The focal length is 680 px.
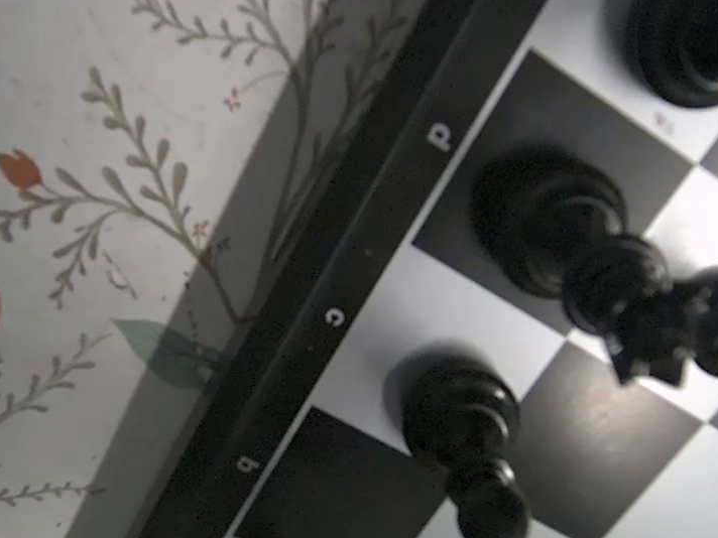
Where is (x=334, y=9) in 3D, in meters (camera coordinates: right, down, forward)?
(-0.004, -0.039, 0.114)

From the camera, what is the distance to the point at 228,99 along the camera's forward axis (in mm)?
117

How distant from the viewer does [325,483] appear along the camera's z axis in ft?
0.405

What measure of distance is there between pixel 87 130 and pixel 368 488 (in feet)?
0.257

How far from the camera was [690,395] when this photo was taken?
0.122 meters

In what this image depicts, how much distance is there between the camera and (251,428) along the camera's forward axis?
0.388ft

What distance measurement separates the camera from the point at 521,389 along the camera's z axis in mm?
120

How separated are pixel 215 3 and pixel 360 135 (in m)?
0.033

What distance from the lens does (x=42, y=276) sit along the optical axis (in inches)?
4.91

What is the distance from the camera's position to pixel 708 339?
4.43 inches

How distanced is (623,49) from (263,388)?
0.074 m

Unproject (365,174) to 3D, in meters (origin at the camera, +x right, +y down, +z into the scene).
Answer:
(0.001, -0.013, 0.106)

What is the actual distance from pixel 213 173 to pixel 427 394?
0.171 ft

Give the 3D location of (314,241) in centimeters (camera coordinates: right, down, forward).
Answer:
(-0.7, -0.4, 10.9)

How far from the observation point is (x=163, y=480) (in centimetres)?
14.0

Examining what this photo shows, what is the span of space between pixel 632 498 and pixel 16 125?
0.422 feet

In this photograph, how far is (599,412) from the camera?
12.2 cm
